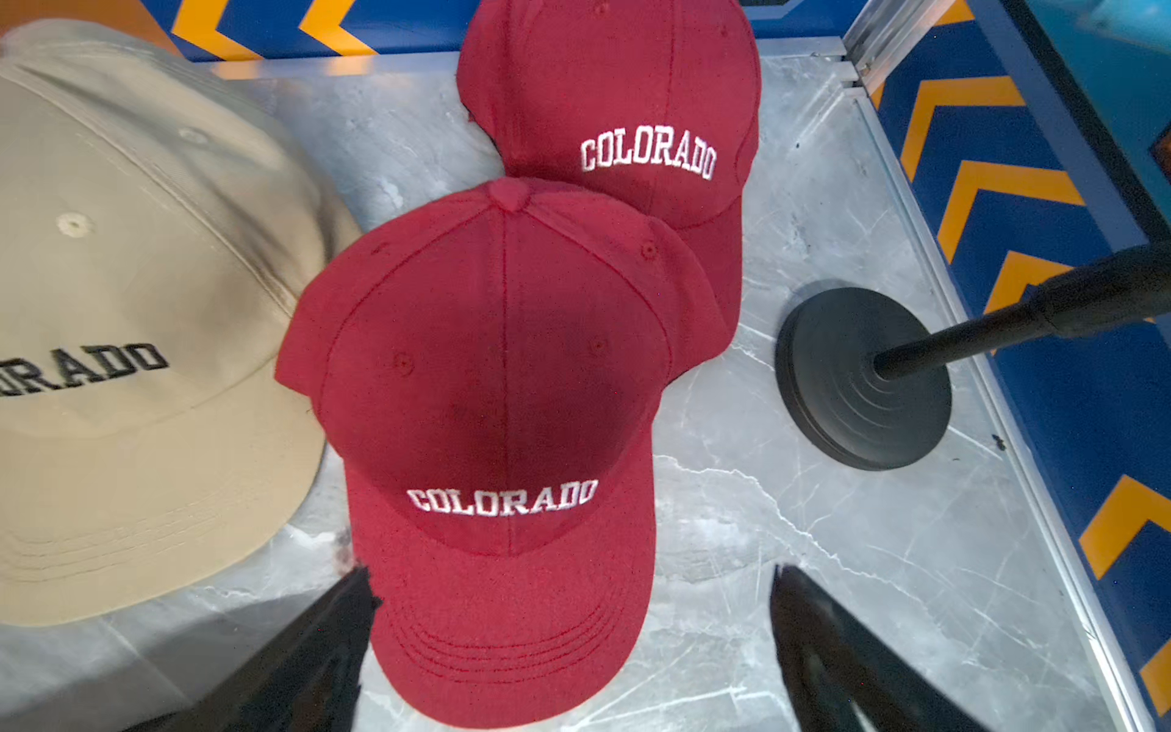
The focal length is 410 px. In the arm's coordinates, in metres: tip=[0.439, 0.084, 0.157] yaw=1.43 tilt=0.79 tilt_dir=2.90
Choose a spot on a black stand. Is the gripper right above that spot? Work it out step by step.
Black stand: pixel (863, 382)
Going straight down, the gripper lands at: (553, 546)
Gap right in the image: about 0.196 m
Gap up in the image: about 0.087 m
Image right, in the arm's axes = (cos(yaw), sin(yaw)) = (cos(1.43), sin(1.43)) = (0.140, 0.990)
Image up, in the arm's axes = (-sin(yaw), cos(yaw)) = (-0.990, 0.140)
Move = gap right * image right + gap up * image up = 0.196 * (0.140, 0.990) + 0.087 * (-0.990, 0.140) = (-0.059, 0.206) m
New position = tip + move = (0.439, 0.084) + (-0.059, 0.206) = (0.380, 0.290) m
Length of the move = sqrt((-0.059)^2 + 0.206^2) = 0.214 m
Lined up (within 0.02 m)? 0.214 >= 0.02, so no
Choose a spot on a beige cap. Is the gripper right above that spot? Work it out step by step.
Beige cap: pixel (177, 222)
Going straight down, the gripper lands at: (553, 546)
Gap right in the image: about -0.166 m
Gap up in the image: about 0.123 m
Image right, in the arm's axes = (cos(yaw), sin(yaw)) = (cos(1.43), sin(1.43)) = (0.140, 0.990)
Image up, in the arm's axes = (-sin(yaw), cos(yaw)) = (-0.990, 0.140)
Move = gap right * image right + gap up * image up = -0.166 * (0.140, 0.990) + 0.123 * (-0.990, 0.140) = (-0.145, -0.147) m
New position = tip + move = (0.439, 0.084) + (-0.145, -0.147) = (0.294, -0.063) m
Length of the move = sqrt((-0.145)^2 + (-0.147)^2) = 0.206 m
Lined up (within 0.02 m)? 0.206 >= 0.02, so no
